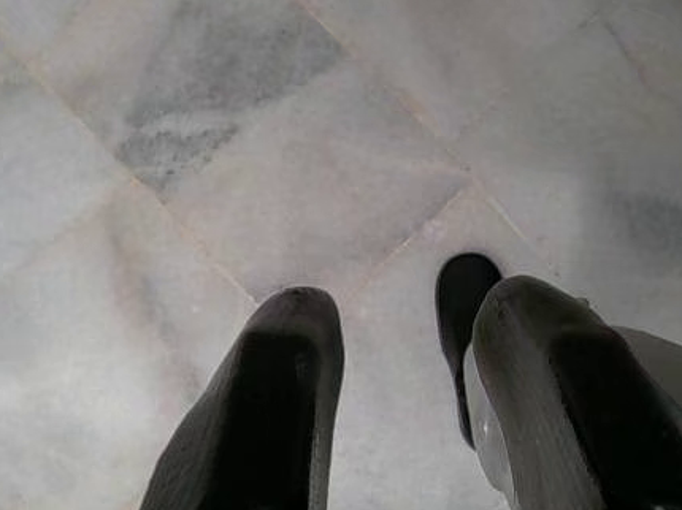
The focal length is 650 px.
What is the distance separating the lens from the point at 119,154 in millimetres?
692

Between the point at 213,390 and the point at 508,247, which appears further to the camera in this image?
the point at 508,247

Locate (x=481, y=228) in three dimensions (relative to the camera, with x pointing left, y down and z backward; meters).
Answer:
(-0.140, -0.026, -0.639)

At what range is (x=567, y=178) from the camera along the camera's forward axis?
0.62 meters

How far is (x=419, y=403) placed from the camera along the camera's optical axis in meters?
0.66

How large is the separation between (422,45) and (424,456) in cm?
41.6

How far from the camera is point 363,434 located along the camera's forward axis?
2.182 ft

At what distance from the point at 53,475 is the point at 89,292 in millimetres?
211

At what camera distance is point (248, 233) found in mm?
674

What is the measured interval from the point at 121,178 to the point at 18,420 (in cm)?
29.5

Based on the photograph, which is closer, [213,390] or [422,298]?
[213,390]

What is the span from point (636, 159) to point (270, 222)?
0.37 m

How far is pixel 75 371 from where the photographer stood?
2.330 ft

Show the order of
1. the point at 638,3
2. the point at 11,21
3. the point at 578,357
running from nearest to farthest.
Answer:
the point at 578,357 < the point at 638,3 < the point at 11,21

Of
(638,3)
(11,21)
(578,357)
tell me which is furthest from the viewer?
(11,21)

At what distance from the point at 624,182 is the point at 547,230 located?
0.09 metres

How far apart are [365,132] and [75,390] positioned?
419 millimetres

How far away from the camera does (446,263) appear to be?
645mm

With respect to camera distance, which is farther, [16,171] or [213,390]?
[16,171]

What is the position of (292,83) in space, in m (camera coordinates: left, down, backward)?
(0.048, -0.174, -0.661)

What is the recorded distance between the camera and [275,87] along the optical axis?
2.178ft

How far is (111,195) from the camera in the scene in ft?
2.28

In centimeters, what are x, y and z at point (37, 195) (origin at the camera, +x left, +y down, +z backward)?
(32.7, -6.4, -70.8)
